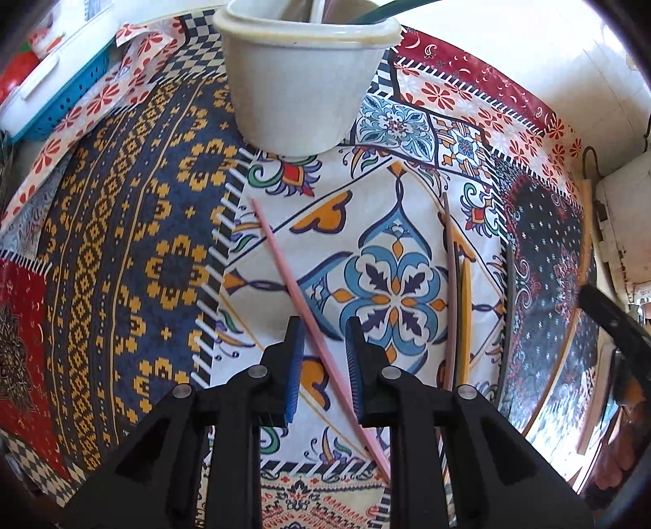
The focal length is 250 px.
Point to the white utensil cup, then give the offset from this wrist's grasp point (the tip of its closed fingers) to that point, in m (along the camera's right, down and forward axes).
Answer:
(301, 81), offset (-0.011, -0.113, -0.042)

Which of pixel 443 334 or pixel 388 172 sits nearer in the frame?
pixel 443 334

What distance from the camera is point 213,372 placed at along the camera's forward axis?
4.48 inches

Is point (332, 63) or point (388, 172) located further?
point (388, 172)

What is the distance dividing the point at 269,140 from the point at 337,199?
5.5 cm

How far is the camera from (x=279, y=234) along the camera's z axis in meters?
0.137

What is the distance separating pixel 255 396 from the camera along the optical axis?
67 mm

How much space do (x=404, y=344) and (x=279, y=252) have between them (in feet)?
0.289

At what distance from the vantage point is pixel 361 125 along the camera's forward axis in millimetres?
167

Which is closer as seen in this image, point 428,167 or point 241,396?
point 241,396

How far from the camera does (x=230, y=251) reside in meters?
0.130

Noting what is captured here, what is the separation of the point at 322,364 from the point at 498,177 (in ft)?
0.710

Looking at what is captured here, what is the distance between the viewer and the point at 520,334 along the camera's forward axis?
0.493 feet

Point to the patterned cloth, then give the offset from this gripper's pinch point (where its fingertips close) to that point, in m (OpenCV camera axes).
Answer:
[122, 252], offset (-0.127, -0.041, -0.013)

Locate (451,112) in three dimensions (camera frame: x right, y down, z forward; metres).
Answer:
(0.126, -0.150, 0.194)

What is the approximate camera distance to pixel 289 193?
0.144 metres

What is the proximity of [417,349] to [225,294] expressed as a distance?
0.370 feet

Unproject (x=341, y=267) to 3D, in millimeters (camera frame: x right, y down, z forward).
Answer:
(9, 3, 138)

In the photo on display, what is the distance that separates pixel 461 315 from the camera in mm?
142

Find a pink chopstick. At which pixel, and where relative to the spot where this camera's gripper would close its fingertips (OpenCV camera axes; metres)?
[303,309], offset (-0.012, -0.010, -0.001)
